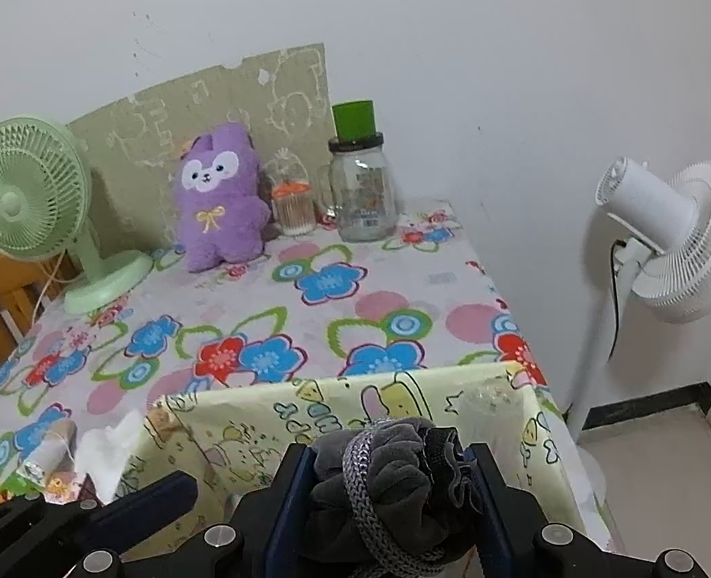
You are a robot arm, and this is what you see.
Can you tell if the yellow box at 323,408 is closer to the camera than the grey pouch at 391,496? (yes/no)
No.
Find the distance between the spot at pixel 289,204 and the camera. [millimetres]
596mm.
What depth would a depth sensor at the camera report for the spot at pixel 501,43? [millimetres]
550mm.
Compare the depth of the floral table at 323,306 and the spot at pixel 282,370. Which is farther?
The floral table at 323,306.
